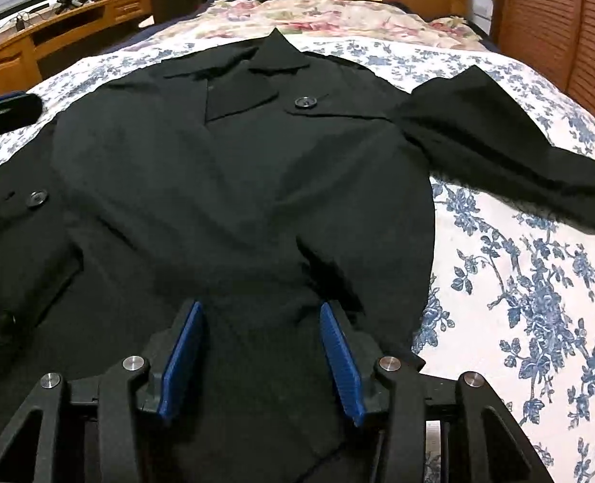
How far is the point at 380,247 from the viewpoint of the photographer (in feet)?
0.55

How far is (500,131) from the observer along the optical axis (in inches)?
8.42

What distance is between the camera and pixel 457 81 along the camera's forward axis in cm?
21.9

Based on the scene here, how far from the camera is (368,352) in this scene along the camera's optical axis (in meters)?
0.09

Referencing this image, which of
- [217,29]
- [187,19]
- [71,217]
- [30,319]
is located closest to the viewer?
[30,319]

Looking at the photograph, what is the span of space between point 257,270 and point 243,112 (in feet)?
0.66

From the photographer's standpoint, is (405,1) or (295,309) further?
(405,1)

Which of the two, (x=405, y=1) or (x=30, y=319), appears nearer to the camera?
(x=30, y=319)

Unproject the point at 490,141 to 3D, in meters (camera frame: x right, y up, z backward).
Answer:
(0.174, 0.085, -0.210)

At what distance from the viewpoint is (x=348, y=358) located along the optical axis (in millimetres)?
85

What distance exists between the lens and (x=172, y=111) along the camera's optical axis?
0.936 feet

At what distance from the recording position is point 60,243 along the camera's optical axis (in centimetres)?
15.2

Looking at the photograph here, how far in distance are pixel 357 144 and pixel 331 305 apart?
0.500 feet

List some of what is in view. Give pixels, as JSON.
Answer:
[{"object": "floral sheet", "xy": [551, 299]}]

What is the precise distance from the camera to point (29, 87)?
735 mm

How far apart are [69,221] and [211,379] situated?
160 mm

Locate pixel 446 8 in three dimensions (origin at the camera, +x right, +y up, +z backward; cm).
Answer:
(83.7, 120.1, -104.5)

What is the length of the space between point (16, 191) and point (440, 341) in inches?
14.63
